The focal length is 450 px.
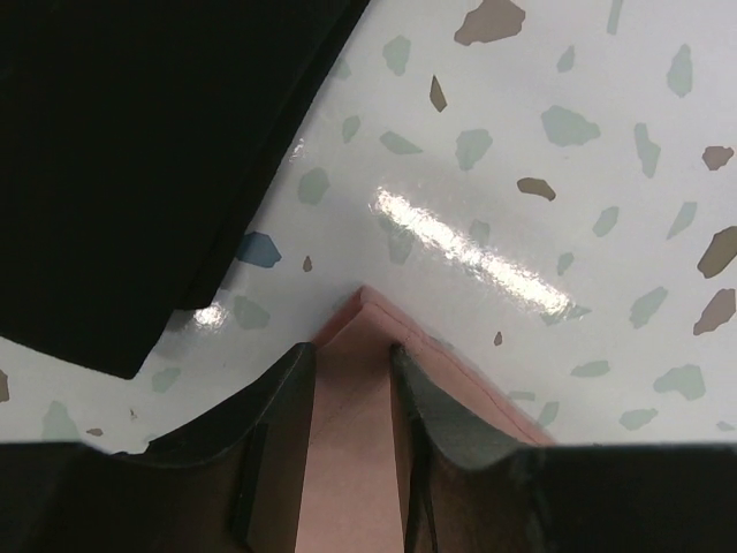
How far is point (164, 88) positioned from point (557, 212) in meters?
0.125

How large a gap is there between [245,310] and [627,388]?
0.144 meters

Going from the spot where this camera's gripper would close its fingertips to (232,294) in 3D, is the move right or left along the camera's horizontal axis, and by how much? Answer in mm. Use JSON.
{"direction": "left", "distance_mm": 40}

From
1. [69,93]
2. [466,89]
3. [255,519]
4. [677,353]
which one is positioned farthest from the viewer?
[677,353]

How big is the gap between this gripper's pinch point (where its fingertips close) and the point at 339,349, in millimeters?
5

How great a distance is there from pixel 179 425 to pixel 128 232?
0.248 feet

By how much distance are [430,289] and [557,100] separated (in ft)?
0.243

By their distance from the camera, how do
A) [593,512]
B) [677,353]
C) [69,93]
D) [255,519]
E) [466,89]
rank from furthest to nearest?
[677,353]
[466,89]
[69,93]
[255,519]
[593,512]

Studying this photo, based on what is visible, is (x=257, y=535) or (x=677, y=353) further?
(x=677, y=353)

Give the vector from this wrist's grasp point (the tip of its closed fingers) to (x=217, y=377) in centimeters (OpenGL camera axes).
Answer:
(-4.7, -0.9, -0.6)

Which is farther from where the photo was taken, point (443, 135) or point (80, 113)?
point (443, 135)

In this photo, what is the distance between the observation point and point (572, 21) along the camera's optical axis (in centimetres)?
14.0

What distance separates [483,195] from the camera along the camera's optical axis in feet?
0.489

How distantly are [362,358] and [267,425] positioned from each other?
7.2cm

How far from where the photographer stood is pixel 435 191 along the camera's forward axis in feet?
0.483

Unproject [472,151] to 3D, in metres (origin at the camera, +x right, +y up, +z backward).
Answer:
(0.031, 0.042, -0.146)

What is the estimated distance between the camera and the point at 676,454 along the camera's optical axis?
0.110 ft

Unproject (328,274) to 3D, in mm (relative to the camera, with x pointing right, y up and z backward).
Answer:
(-16, 2, -150)

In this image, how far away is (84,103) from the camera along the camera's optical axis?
0.107 meters

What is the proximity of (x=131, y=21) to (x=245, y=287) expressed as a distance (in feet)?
0.258

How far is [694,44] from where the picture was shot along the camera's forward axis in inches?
5.69

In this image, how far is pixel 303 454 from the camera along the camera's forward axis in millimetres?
121

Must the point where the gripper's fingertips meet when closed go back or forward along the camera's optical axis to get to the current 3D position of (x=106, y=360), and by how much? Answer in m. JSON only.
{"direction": "back", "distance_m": 0.025}

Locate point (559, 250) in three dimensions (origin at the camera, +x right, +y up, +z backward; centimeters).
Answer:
(6.4, 1.0, -15.6)

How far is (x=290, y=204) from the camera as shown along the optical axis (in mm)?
144

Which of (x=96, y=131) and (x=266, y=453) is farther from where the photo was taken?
(x=96, y=131)

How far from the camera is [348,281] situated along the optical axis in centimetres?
15.1
